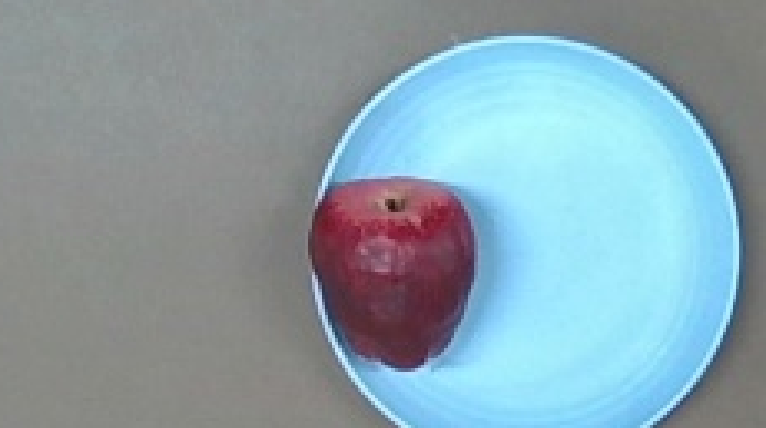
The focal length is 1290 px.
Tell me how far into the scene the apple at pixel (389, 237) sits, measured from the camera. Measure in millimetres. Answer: Depth: 556 millimetres.
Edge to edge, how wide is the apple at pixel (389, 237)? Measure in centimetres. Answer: I'd say 6.9 centimetres.
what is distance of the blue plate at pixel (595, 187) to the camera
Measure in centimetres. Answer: Looks like 60.6 centimetres.
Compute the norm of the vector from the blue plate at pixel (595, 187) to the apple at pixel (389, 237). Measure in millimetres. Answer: It comes to 110 millimetres.
